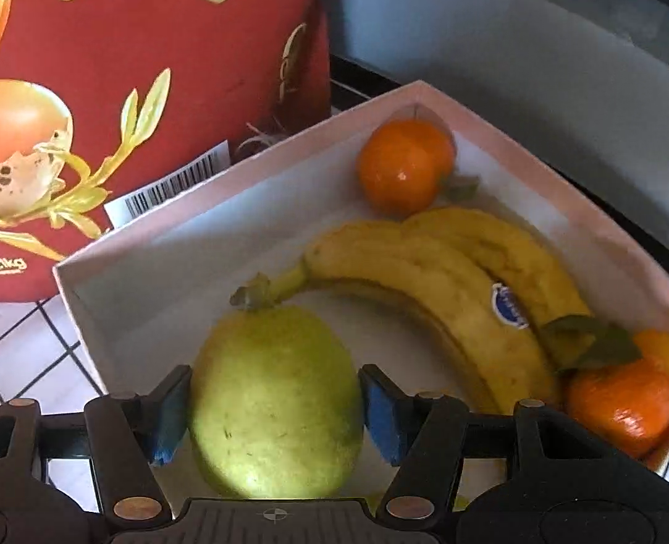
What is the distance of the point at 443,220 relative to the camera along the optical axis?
0.213 meters

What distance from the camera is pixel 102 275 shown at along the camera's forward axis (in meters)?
0.162

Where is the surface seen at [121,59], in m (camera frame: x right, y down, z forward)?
(-0.078, -0.081, 0.147)

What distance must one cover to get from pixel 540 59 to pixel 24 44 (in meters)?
0.224

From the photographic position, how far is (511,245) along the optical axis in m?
0.201

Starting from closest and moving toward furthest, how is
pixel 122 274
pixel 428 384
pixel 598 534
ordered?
pixel 598 534 < pixel 122 274 < pixel 428 384

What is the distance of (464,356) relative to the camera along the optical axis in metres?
0.174

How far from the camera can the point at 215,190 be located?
178 mm

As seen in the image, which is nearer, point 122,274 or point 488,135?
point 122,274

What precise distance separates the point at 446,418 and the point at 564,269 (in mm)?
140

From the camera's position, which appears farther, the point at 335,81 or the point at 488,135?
the point at 335,81

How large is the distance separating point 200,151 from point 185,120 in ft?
0.061

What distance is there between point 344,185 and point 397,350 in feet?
0.275

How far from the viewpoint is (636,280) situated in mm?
169

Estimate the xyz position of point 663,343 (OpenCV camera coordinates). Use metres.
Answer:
(0.122, 0.026, 0.137)

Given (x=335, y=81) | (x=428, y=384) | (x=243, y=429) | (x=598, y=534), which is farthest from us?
(x=335, y=81)

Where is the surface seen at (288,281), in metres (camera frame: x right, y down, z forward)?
(-0.020, 0.004, 0.200)

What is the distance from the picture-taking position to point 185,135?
7.39 inches

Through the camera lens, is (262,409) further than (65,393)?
No

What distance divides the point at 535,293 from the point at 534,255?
0.019 m

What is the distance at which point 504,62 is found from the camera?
21.0 centimetres

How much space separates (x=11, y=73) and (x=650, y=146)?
272 millimetres

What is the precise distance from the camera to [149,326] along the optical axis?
195 mm
